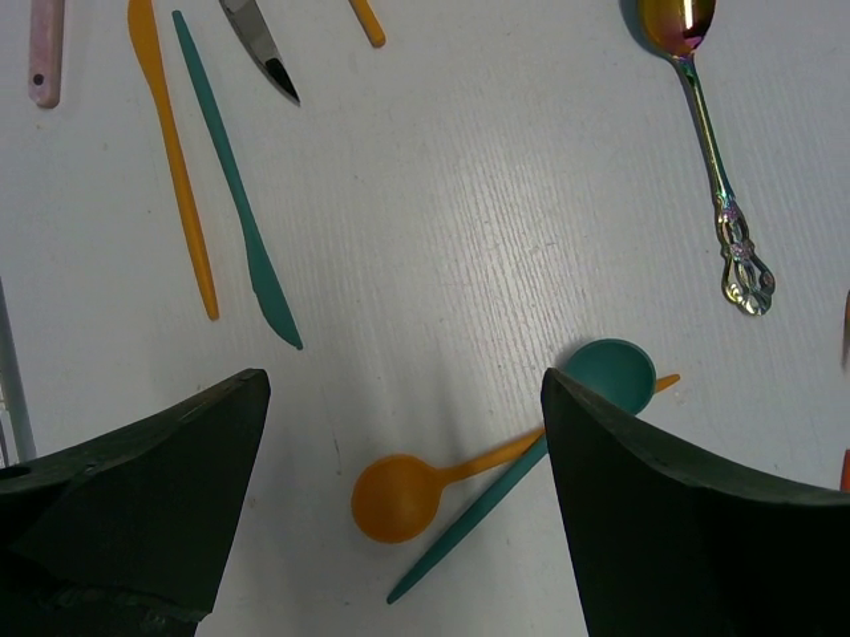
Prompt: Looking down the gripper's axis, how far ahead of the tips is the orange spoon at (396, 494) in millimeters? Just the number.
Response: 16

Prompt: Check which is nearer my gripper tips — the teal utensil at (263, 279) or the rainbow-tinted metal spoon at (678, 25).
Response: teal utensil

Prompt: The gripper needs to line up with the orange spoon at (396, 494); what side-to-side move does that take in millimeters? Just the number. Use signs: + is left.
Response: 8

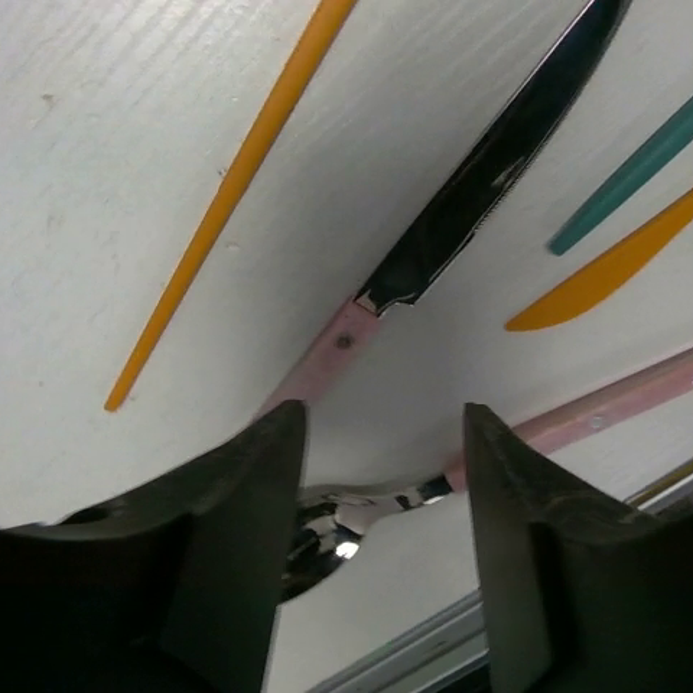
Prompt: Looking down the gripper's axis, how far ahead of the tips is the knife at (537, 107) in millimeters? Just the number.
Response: 66

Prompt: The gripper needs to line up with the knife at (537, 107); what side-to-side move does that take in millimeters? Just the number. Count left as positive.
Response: -41

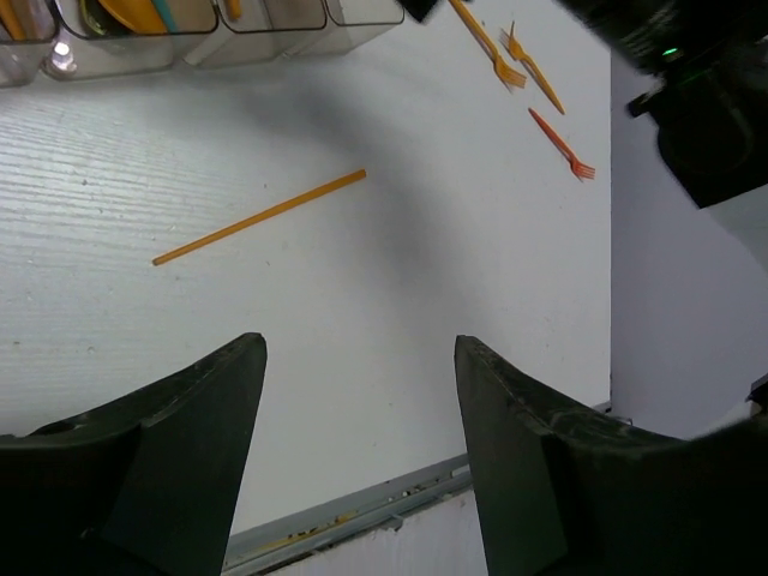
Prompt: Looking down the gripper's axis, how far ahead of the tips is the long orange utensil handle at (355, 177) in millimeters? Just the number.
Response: 245

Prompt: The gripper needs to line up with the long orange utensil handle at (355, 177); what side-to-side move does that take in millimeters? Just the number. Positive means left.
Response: 13

